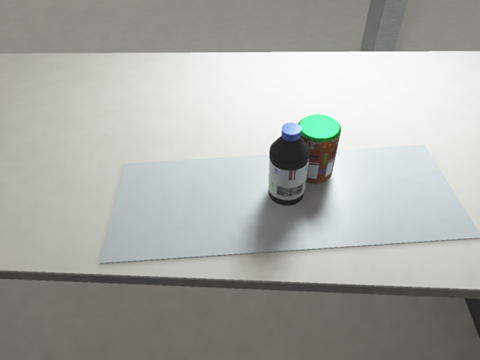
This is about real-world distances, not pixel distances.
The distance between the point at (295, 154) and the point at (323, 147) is 69 mm.
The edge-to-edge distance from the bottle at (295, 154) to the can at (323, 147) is 6 mm.
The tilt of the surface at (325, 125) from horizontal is 0°.
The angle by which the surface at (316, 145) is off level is 90°.
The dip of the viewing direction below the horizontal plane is 46°.
